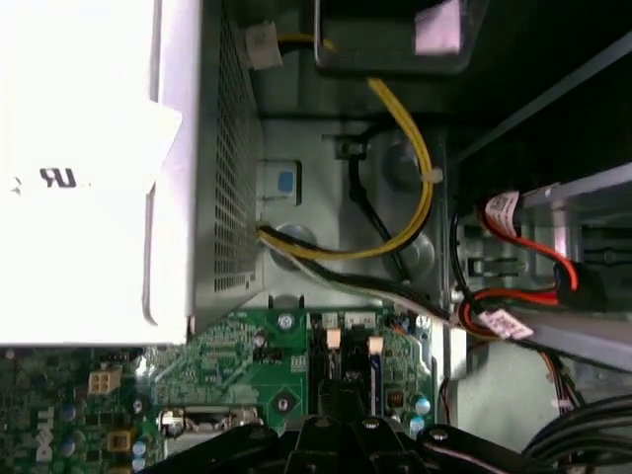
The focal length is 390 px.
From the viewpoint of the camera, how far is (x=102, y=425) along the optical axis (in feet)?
0.651

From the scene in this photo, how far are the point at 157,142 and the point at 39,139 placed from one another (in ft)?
0.067

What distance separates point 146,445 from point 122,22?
19.3 centimetres

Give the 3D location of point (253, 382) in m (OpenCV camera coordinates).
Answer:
(-0.032, 0.073, 0.204)

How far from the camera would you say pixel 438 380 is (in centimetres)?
21.9

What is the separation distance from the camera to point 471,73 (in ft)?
0.540

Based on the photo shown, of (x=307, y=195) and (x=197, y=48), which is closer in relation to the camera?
(x=197, y=48)

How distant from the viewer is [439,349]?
0.219 meters

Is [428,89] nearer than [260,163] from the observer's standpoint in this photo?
Yes

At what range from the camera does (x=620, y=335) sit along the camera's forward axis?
0.108m

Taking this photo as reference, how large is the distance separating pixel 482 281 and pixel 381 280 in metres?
0.058

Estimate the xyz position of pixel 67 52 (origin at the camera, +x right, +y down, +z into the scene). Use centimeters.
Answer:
(-4.4, -3.4, 6.9)

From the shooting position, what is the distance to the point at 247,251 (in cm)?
15.1

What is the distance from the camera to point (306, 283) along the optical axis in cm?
21.8

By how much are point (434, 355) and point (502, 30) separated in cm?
16.1

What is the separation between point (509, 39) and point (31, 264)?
15.7 cm

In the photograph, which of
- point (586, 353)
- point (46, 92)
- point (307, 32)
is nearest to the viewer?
point (46, 92)

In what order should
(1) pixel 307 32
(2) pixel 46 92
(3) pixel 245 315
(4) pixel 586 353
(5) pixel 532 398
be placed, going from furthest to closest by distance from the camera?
1. (5) pixel 532 398
2. (3) pixel 245 315
3. (1) pixel 307 32
4. (4) pixel 586 353
5. (2) pixel 46 92

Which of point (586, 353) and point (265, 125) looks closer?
point (586, 353)

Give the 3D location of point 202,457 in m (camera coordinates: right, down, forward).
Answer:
(-0.025, 0.049, 0.088)

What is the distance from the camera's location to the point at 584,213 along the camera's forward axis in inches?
6.82

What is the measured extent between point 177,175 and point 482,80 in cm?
15.3

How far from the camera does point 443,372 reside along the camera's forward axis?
0.716ft
